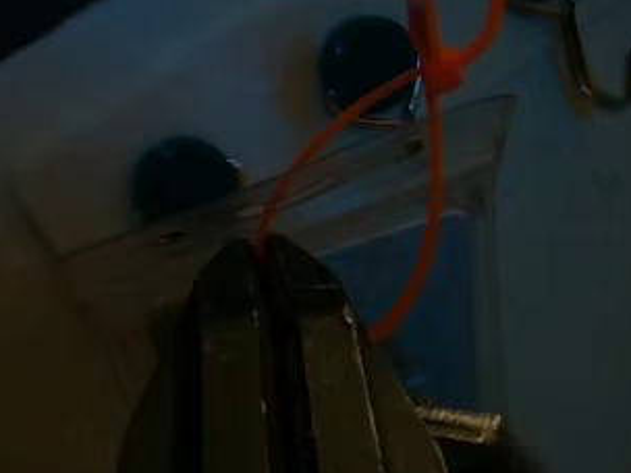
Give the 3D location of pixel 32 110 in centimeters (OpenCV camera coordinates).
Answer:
(-5.0, -2.2, 14.0)

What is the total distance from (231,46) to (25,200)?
4.6 cm

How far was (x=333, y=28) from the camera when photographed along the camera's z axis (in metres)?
0.154

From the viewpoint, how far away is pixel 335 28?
154 mm

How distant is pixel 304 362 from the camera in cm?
8.1

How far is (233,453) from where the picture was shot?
0.075 m

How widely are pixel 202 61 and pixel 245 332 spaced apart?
0.077 metres

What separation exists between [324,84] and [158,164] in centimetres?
3.4

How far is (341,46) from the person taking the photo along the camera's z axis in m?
0.154

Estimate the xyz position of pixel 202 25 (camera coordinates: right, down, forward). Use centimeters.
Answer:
(-2.0, -3.8, 14.7)

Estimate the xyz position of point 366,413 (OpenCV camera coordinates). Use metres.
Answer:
(0.004, 0.016, 0.078)

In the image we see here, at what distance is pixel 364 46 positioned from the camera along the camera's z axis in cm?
15.4

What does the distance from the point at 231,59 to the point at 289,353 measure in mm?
80

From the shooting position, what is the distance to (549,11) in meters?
0.165

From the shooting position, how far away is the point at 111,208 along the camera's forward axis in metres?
0.147

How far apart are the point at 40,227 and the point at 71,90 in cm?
2.5

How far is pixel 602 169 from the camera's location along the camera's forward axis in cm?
17.8

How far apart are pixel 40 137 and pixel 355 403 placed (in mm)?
87
